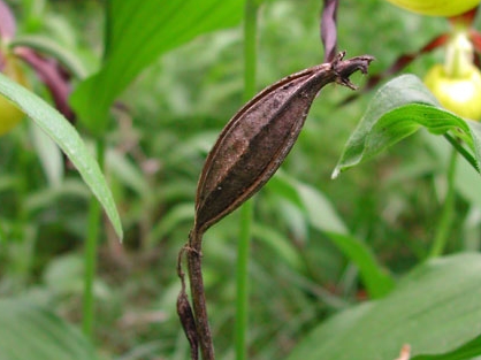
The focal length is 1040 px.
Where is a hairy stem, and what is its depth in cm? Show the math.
Location: (91, 253)
Opposite edges: (84, 334), (100, 138)
Size in pixels = √((100 − 84)² + (334 − 138)²) = 197 px
Physical size ≈ 5.9 cm
Distance = focal length × physical size / size in pixels = 1040 × 5.9 / 197 = 31.1 cm
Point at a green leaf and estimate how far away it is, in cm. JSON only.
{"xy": [162, 9], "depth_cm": 28.4}
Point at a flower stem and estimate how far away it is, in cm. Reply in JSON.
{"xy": [243, 232], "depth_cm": 27.6}
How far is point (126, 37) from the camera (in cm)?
28.6
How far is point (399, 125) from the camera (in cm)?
20.0
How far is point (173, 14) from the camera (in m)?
0.285
